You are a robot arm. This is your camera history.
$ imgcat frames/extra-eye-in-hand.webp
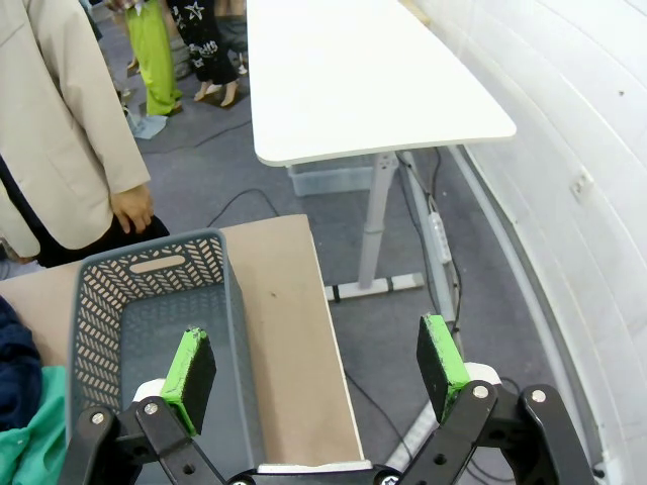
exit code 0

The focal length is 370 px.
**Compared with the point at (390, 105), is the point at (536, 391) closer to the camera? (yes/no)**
Yes

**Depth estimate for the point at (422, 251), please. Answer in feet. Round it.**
I'd estimate 5 feet.

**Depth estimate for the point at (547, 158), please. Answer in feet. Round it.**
Estimated at 4 feet.

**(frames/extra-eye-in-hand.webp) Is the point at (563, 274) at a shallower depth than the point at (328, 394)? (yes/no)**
No

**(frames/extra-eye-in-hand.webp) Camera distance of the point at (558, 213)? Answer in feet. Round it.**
Around 4 feet.

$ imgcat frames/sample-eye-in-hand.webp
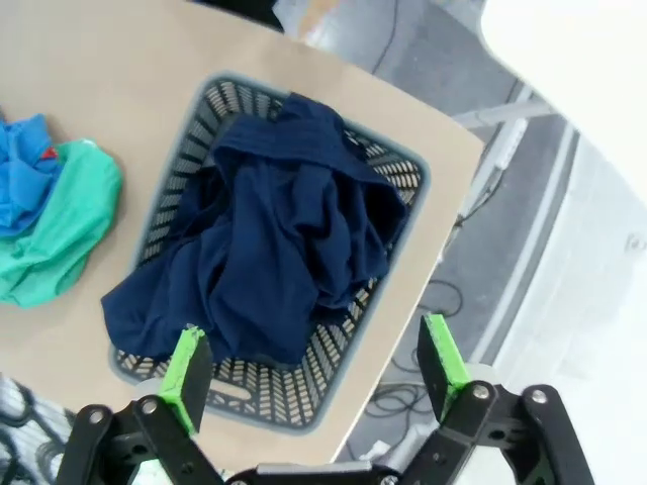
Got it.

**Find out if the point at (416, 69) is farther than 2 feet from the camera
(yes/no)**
Yes

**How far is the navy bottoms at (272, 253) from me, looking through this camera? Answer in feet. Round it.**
Roughly 1 foot from the viewpoint.

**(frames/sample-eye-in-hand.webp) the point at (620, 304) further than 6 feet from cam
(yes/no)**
No

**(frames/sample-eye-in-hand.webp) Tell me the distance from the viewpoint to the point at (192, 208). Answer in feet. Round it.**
About 1 foot.

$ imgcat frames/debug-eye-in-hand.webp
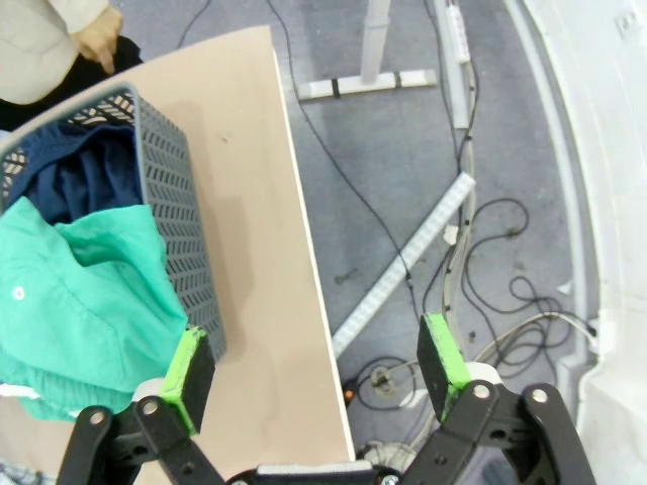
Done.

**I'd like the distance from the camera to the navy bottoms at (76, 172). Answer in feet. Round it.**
Estimated at 1 foot.

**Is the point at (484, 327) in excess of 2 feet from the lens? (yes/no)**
Yes

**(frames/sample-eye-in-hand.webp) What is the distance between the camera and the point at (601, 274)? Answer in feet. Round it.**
Its depth is about 4 feet.

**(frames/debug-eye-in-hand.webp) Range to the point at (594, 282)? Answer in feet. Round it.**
It's roughly 4 feet from the lens.

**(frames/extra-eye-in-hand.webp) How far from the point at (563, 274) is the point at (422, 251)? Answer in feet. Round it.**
2 feet or so.

